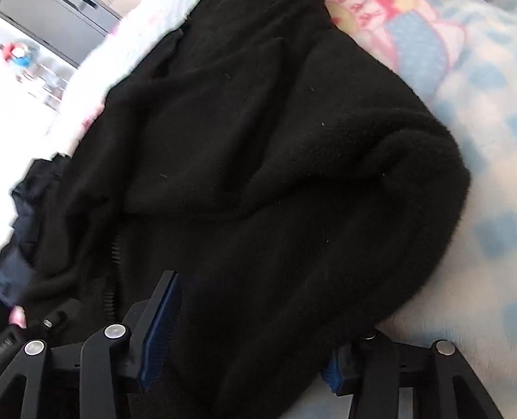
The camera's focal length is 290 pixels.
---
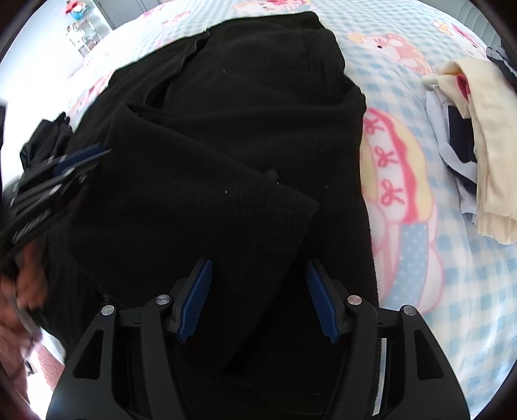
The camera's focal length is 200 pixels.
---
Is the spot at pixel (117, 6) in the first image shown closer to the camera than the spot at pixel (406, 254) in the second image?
No
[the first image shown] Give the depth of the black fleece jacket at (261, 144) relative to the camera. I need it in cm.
15.1
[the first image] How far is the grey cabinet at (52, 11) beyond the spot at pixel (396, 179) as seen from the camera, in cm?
154.1
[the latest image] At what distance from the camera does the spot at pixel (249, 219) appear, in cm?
11.6
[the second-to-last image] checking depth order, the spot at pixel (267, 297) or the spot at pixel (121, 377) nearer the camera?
spot at pixel (121, 377)
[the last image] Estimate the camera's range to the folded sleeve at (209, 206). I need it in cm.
12.1
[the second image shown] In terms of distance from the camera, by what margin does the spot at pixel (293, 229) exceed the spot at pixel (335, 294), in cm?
3.4
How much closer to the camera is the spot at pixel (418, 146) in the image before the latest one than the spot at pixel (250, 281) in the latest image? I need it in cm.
2.9
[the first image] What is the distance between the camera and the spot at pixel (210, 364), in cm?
11.6
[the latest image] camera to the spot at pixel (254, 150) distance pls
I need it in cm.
14.0
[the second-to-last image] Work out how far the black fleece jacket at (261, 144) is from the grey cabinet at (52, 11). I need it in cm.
300.2
